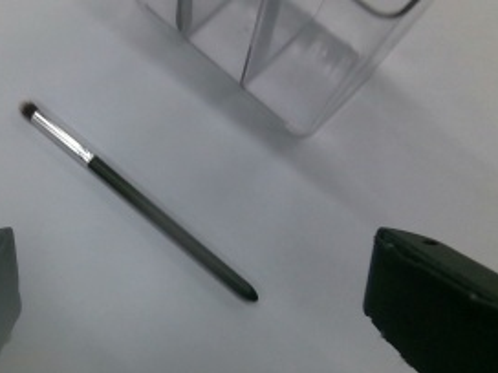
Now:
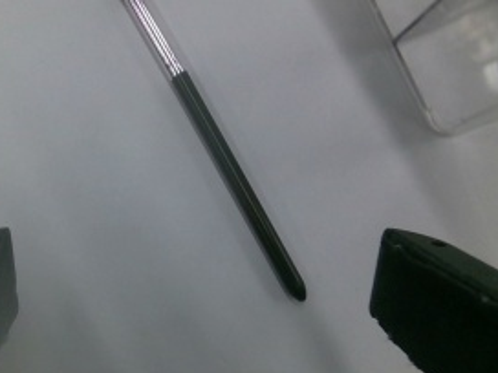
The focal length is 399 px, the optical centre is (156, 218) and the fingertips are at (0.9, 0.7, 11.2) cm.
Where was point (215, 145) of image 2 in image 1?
[135, 200]
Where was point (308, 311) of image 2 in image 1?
[263, 312]
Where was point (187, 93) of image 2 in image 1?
[104, 172]
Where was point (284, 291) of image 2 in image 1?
[235, 295]
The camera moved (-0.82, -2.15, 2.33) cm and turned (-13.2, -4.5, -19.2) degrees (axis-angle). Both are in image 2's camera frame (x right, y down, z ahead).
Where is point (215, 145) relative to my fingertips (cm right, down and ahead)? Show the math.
Same point in image 1: (135, 200)
Lens distortion: small
Without the rotation = (135, 200) rotated by (13.2, 4.5, 19.2) degrees = (189, 106)
Parallax in y = 106 − 145 = -39 px
Pixels from centre = 106 − 218 = -112 px
Depth = (focal length × move down − pixels from centre × move ahead) ÷ parallax = (399 × (-2.15) − (-112) × 2.33) ÷ (-39) = (-857.85 − (-260.96)) ÷ (-39) = -596.89 ÷ (-39) = 15.3 cm
Right of the camera = (x − centre x) × depth ÷ focal length = (215 − 156) × 15.3 ÷ 399 = 2.3 cm
Down from the camera = (y − centre y) × depth ÷ focal length = (145 − 218) × 15.3 ÷ 399 = -2.8 cm
Offset = (right, down, depth) − fingertips = (2.3, -2.8, 15.3) − (0.9, 0.7, 11.2) = (1.4, -3.5, 4.1) cm
Between the fingers? no
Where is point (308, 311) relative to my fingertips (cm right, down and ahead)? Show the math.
Same point in image 1: (263, 312)
Lens distortion: small
Without the rotation = (263, 312) rotated by (13.2, 4.5, 19.2) degrees = (271, 255)
Parallax in y = 255 − 311 = -56 px
Pixels from centre = 255 − 218 = 37 px
Depth = (focal length × move down − pixels from centre × move ahead) ÷ parallax = (399 × (-2.15) − 37 × 2.33) ÷ (-56) = (-857.85 − 86.21) ÷ (-56) = -944.06 ÷ (-56) = 16.9 cm
Right of the camera = (x − centre x) × depth ÷ focal length = (308 − 156) × 16.9 ÷ 399 = 6.4 cm
Down from the camera = (y − centre y) × depth ÷ focal length = (311 − 218) × 16.9 ÷ 399 = 3.9 cm
Offset = (right, down, depth) − fingertips = (6.4, 3.9, 16.9) − (0.9, 0.7, 11.2) = (5.5, 3.2, 5.7) cm
Between the fingers? no
